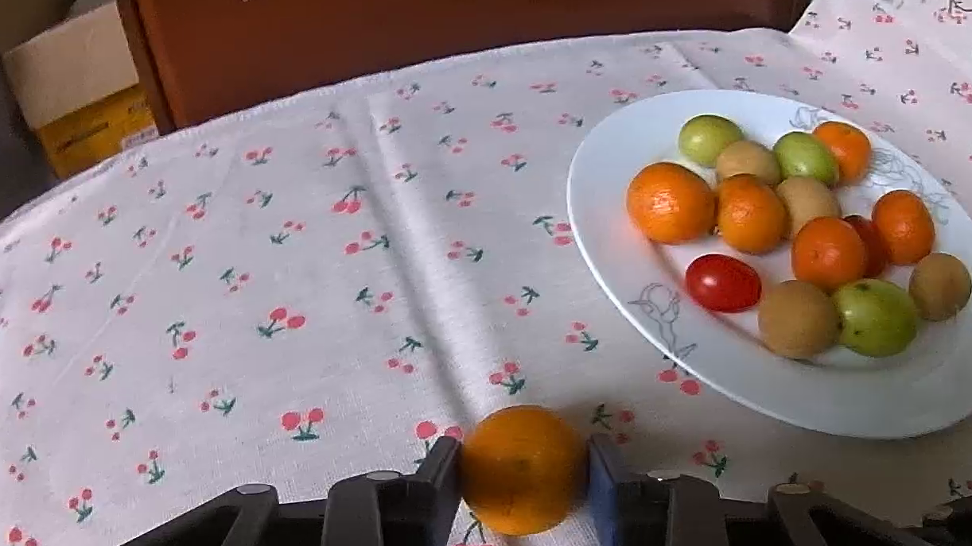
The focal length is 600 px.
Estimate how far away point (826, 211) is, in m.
0.21
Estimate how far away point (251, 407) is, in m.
0.18
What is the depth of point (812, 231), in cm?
19.9
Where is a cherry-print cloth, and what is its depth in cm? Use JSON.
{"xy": [309, 287], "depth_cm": 21.4}
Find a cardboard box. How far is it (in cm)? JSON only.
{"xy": [74, 79], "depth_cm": 31.9}
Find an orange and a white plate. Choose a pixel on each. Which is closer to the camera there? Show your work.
Orange: pixel (670, 204), depth ≈ 20.5 cm
White plate: pixel (918, 391), depth ≈ 17.5 cm
Compare the depths: 17.5 < 20.5
Closer: white plate
